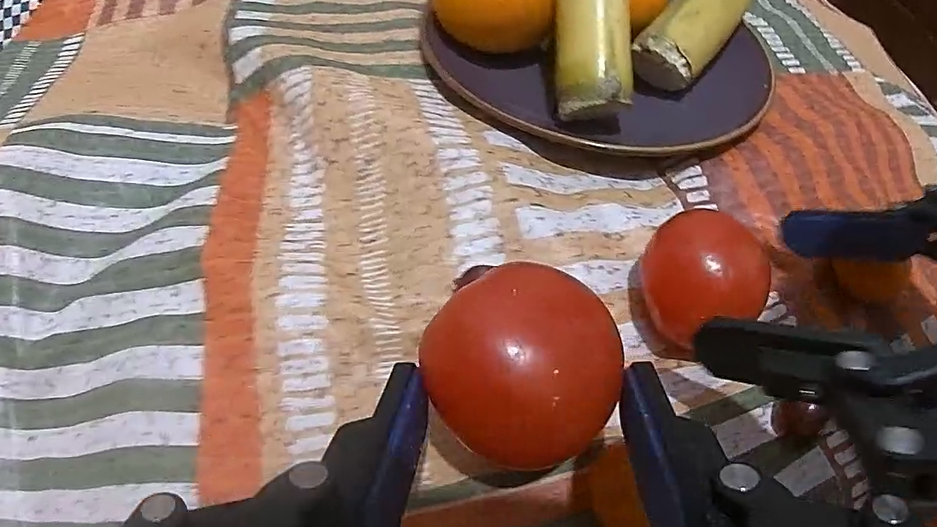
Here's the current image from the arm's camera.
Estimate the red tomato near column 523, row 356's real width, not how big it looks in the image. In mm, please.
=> around 43 millimetres
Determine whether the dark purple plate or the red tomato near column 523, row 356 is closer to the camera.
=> the red tomato
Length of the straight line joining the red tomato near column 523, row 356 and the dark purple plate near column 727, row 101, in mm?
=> around 201 millimetres
